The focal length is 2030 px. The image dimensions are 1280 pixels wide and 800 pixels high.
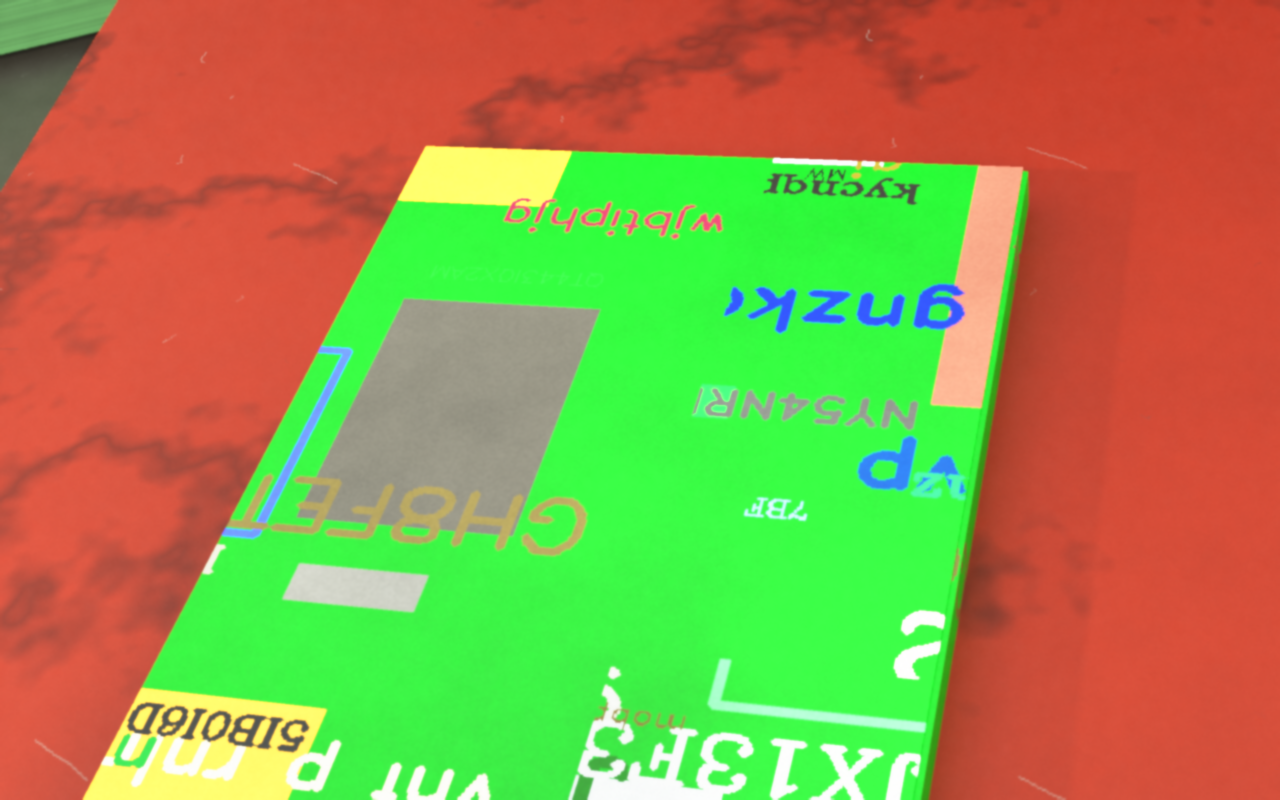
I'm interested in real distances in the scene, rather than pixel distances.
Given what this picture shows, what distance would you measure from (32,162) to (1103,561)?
0.273m

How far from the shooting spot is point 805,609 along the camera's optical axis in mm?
332

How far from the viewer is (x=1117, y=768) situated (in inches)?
12.30

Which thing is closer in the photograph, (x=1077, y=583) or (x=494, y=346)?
(x=1077, y=583)

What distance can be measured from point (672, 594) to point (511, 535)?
0.033m

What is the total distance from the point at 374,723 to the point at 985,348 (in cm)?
13.1

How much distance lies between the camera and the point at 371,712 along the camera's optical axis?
1.075 feet

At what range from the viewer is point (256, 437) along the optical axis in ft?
1.299

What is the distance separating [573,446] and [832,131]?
0.117 m

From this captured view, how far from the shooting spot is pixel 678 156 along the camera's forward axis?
43.0 centimetres

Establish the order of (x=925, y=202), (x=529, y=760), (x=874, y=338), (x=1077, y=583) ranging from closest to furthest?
1. (x=529, y=760)
2. (x=1077, y=583)
3. (x=874, y=338)
4. (x=925, y=202)

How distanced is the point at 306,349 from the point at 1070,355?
0.500 ft

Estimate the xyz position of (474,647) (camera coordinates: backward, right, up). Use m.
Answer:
(-0.335, -0.027, -0.041)

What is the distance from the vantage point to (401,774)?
0.317 m

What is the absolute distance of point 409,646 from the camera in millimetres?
337

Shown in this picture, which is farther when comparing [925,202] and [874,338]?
[925,202]

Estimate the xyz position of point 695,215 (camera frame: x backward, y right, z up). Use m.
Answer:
(-0.414, 0.011, 0.038)

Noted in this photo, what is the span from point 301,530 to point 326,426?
2.7 cm

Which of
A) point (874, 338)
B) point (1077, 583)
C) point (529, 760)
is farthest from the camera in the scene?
point (874, 338)

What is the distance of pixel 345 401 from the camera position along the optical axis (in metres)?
0.385

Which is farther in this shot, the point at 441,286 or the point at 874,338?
the point at 441,286

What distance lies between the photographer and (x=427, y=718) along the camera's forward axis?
0.325 meters

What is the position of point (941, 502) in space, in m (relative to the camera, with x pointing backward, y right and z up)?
(-0.345, 0.051, -0.017)
